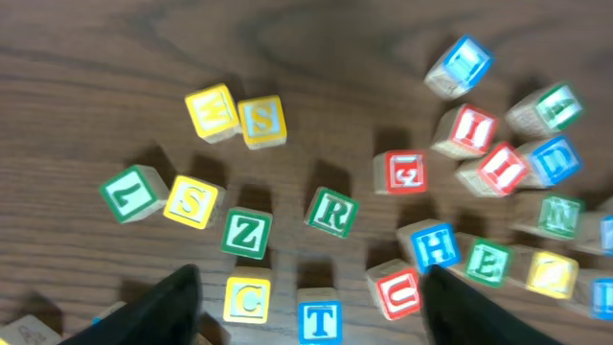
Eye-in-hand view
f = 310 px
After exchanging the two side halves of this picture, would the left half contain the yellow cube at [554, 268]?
Yes.
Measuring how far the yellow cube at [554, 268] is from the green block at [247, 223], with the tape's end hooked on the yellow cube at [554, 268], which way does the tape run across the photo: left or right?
Left.
